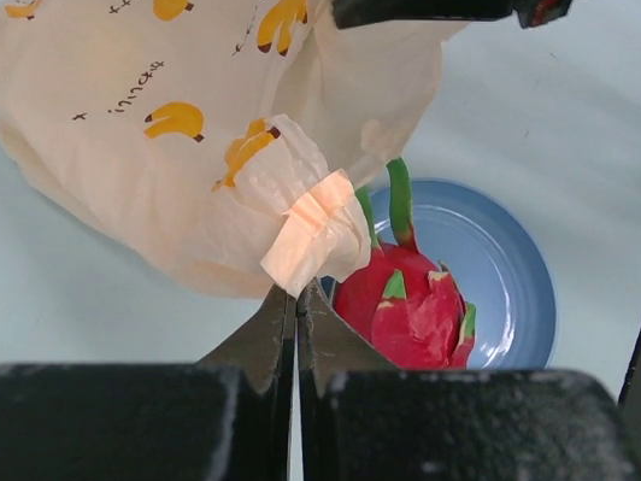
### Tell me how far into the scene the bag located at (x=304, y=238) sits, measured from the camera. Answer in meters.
0.130

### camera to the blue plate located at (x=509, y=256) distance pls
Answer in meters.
0.413

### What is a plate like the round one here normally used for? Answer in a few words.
serving or holding food

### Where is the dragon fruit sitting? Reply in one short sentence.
The dragon fruit is on the blue plate.

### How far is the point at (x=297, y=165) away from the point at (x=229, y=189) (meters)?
0.022

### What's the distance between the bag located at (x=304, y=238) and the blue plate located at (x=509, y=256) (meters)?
0.330

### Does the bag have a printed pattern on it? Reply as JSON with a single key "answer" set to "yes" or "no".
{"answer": "yes"}

